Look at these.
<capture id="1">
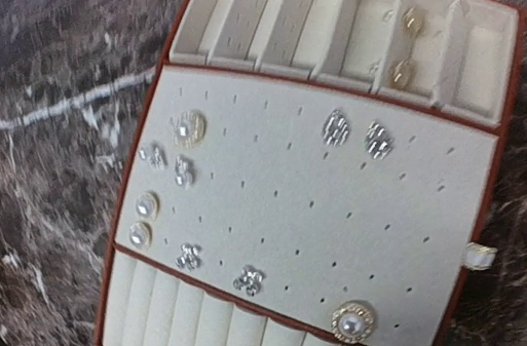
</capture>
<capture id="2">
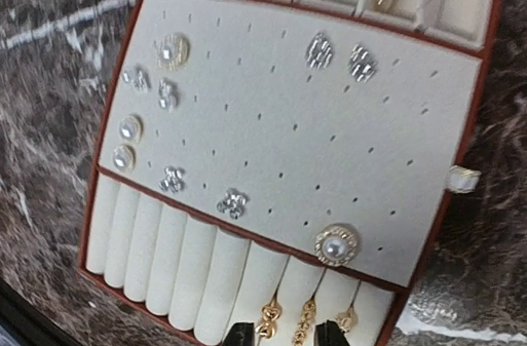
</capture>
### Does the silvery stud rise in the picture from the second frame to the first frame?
no

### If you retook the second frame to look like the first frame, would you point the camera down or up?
up

